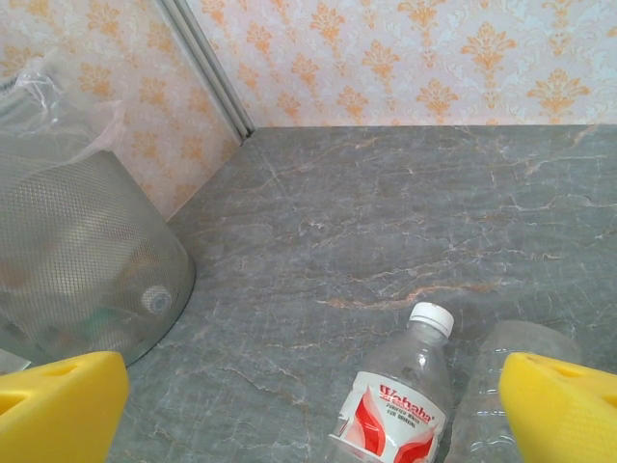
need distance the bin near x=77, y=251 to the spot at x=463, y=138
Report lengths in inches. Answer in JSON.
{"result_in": 18.4}
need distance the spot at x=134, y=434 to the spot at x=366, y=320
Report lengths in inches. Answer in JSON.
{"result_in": 10.0}
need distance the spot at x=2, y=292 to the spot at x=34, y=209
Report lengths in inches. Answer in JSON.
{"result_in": 3.2}
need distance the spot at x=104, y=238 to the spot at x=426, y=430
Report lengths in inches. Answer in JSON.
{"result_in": 13.5}
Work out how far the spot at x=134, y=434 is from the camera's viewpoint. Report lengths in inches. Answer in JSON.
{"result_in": 14.5}
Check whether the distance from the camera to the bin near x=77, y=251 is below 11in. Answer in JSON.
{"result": false}
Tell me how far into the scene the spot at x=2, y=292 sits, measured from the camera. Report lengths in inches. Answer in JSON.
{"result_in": 13.1}
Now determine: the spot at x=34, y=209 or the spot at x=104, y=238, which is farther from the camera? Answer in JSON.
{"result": "spot at x=104, y=238"}
